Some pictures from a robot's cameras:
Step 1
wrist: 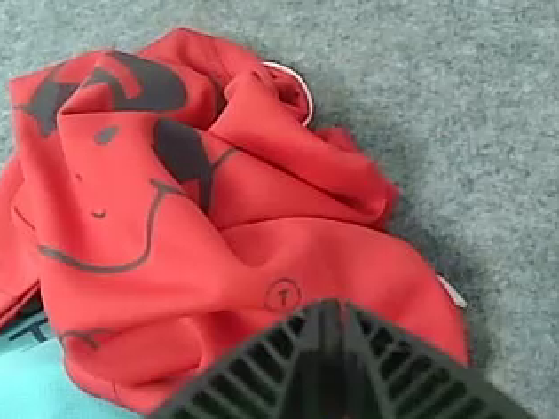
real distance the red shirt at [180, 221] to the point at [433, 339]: 91 millimetres
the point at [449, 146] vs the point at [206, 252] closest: the point at [206, 252]
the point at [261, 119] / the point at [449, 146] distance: 91 millimetres
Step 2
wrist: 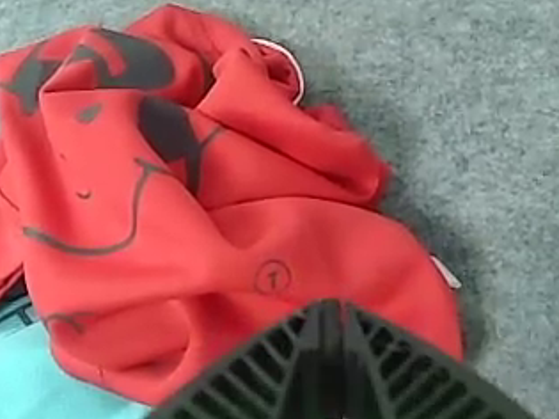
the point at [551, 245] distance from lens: 291 millimetres
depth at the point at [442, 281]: 262 millimetres
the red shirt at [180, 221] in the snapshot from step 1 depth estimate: 242 millimetres
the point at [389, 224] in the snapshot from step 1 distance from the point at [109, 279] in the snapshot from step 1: 118 millimetres
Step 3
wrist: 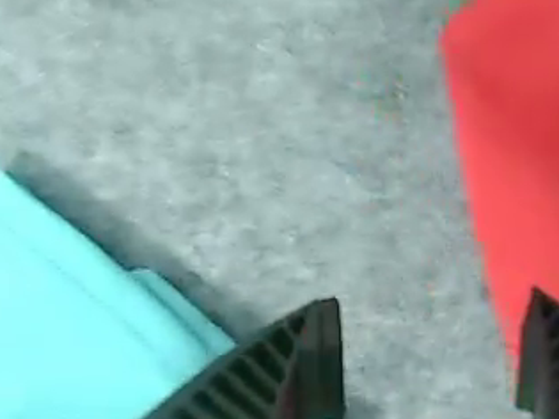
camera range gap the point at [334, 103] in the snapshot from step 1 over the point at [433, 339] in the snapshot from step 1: 90 millimetres
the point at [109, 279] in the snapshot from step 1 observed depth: 256 millimetres
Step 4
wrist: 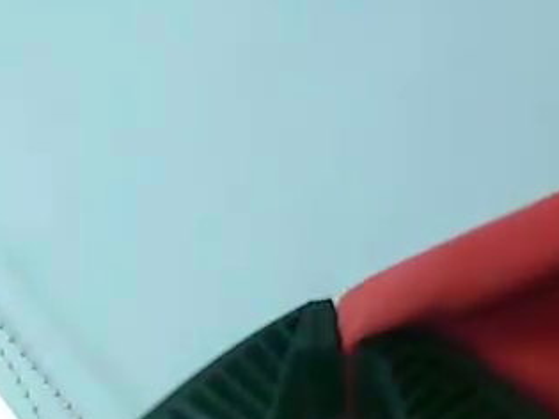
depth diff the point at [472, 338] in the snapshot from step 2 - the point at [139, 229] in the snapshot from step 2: 45 millimetres
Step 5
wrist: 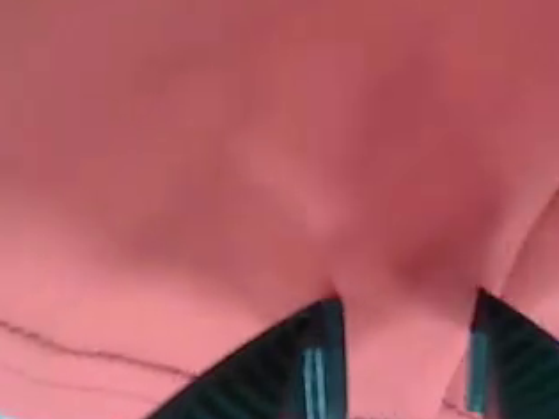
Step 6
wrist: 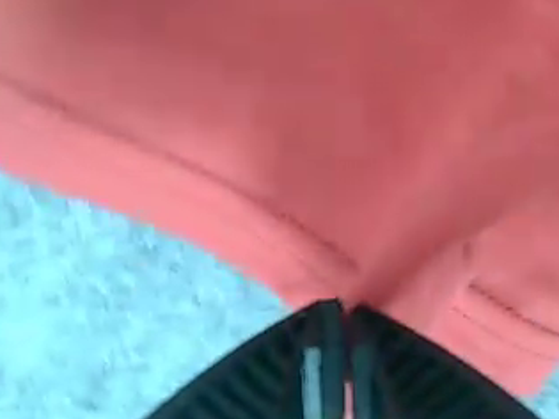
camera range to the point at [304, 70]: 149 millimetres
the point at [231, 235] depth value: 163 millimetres
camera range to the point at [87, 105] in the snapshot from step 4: 596 millimetres
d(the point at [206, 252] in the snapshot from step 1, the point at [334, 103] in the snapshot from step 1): 137 millimetres
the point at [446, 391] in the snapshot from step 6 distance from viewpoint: 106 millimetres
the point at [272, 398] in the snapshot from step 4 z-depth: 108 millimetres
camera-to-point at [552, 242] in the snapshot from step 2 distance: 291 millimetres
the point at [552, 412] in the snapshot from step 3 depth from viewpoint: 99 millimetres
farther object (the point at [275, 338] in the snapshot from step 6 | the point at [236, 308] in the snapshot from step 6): the point at [236, 308] in the snapshot from step 6
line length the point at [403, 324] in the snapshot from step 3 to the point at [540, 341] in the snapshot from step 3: 108 millimetres
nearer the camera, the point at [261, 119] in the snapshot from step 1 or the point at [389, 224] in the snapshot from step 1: the point at [261, 119] in the snapshot from step 1
